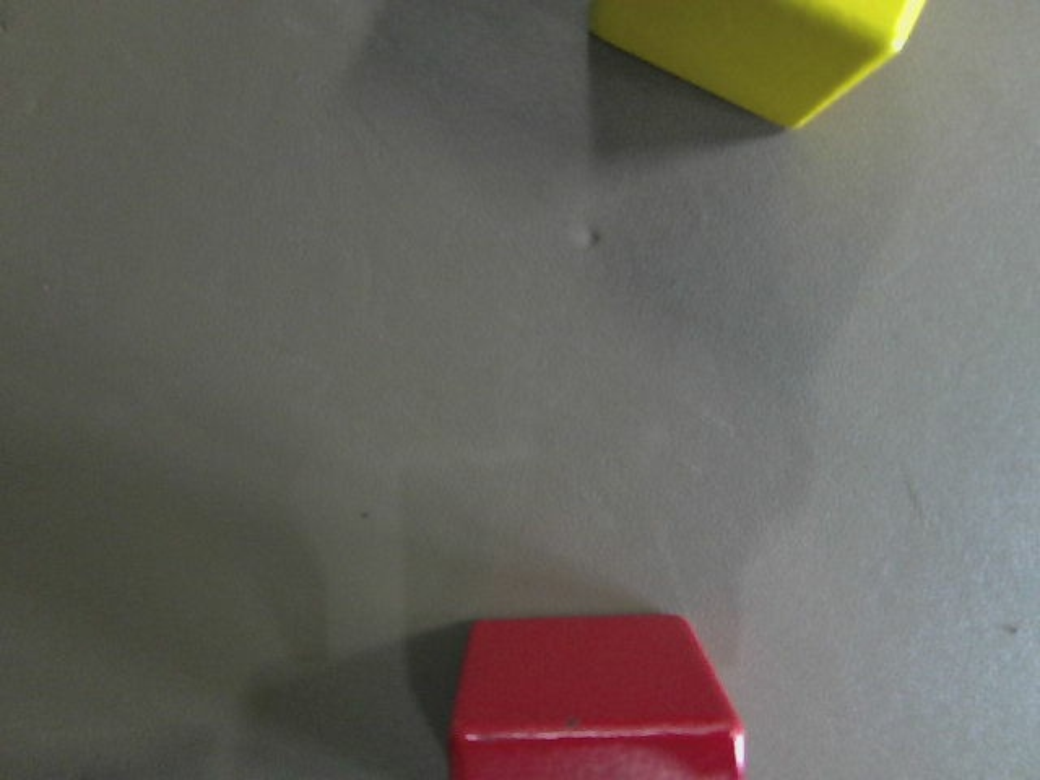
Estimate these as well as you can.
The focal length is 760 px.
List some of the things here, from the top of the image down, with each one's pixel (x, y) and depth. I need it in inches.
1. yellow block: [784, 62]; 5.2 in
2. red block: [623, 697]; 5.3 in

